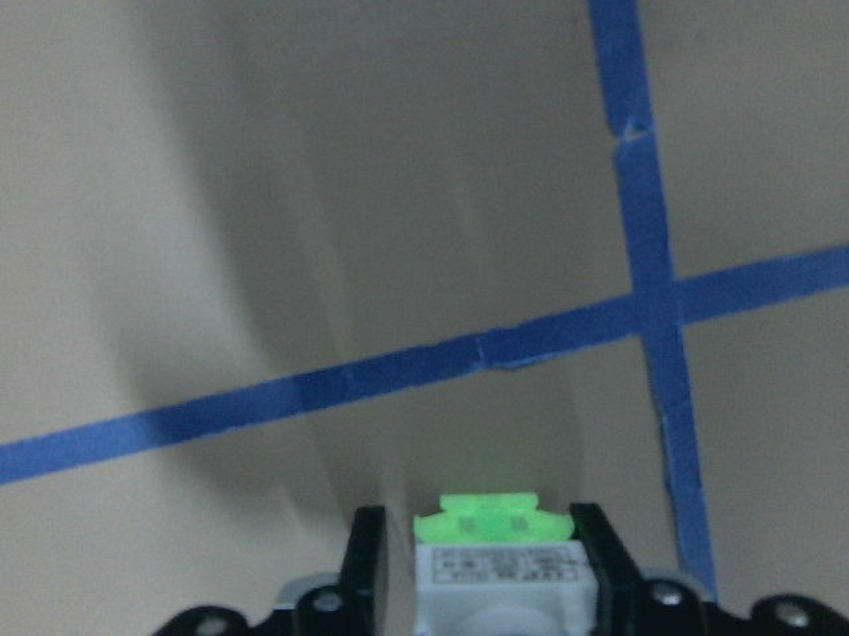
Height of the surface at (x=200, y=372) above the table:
0.000 meters
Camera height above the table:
0.138 meters
